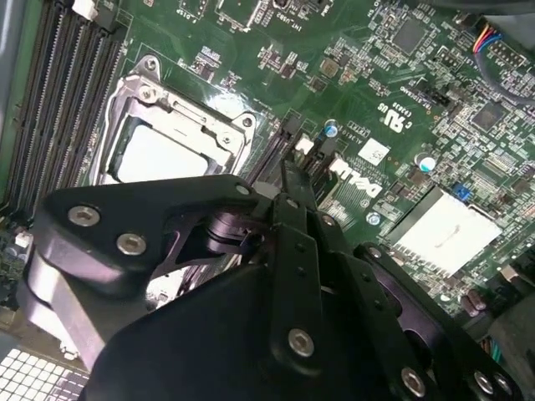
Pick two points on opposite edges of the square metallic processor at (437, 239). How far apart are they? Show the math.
True span ≈ 4.0 cm
Edges: (420, 258), (469, 207)
Span in pixels = √((469 - 420)² + (258 - 207)²) = 71 px
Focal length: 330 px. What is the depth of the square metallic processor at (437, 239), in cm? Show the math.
Depth = focal length · true span / span in pixels = 330 · 4.0 / 71 = 18.6 cm
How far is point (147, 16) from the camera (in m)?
0.155
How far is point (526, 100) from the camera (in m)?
0.157
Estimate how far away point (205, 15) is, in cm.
15.3
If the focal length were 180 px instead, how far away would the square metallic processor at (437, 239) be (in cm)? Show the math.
Depth = focal length · true span / span in pixels = 180 · 4.0 / 71 = 10.1 cm
